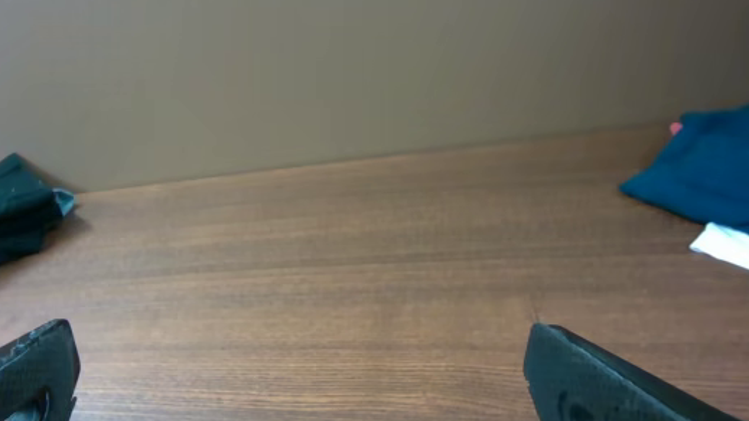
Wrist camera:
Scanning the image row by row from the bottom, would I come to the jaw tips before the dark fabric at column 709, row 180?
yes

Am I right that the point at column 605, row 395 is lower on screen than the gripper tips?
yes

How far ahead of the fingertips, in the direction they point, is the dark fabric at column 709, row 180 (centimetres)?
approx. 26.7 centimetres

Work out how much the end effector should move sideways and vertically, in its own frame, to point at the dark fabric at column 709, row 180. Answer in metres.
0.318 metres to the right; 0.089 metres down

